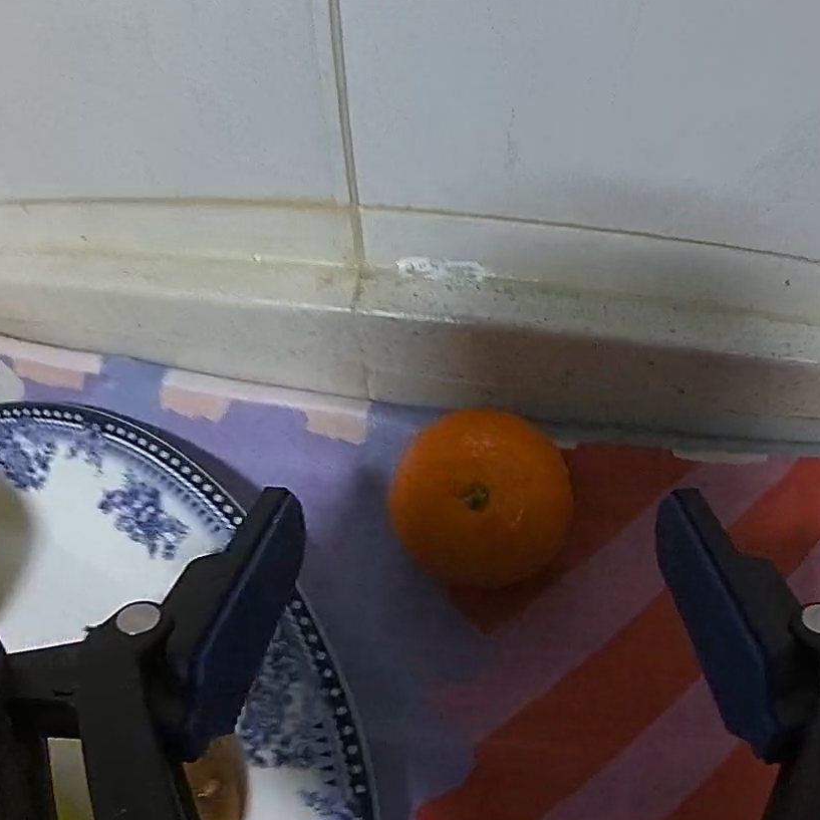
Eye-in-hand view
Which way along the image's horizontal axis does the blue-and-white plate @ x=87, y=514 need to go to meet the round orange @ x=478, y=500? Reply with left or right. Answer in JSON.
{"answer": "right"}

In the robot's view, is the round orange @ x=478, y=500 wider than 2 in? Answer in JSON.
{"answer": false}

